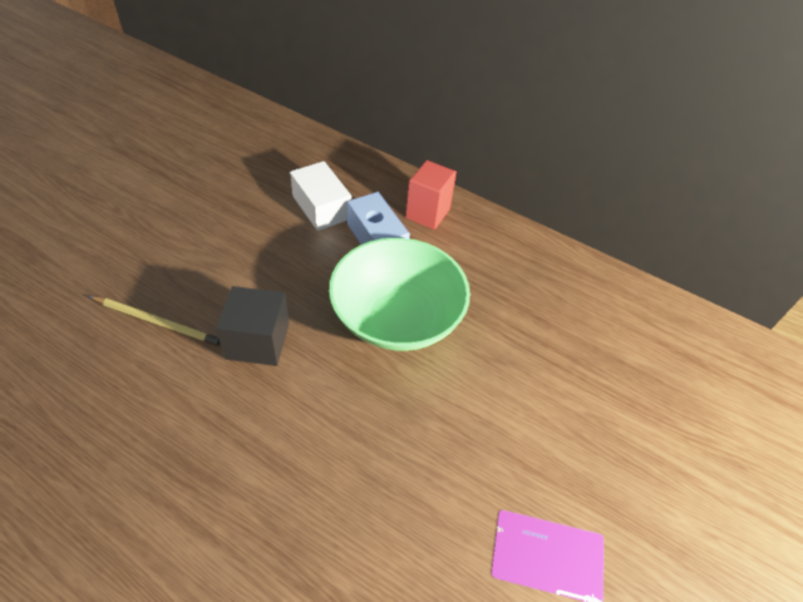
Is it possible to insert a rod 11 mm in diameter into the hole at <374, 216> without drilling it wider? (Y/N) Y
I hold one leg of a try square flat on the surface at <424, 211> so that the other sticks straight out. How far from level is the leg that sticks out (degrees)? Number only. 0
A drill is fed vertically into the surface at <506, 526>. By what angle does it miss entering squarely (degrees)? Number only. 0
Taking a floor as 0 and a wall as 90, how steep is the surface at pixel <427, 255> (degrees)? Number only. 67
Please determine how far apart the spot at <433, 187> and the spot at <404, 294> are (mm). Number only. 125
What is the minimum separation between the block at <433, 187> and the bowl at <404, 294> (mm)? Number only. 68
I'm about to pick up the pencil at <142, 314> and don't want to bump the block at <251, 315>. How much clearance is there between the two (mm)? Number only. 8
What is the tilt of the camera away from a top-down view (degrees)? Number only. 39
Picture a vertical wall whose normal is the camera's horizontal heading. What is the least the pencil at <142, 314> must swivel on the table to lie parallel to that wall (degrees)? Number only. 20
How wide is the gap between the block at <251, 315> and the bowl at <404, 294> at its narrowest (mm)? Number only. 42
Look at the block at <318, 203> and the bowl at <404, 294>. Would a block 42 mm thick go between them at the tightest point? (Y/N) Y
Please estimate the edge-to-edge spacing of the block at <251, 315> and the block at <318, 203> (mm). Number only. 135
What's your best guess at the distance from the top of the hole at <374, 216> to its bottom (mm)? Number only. 15
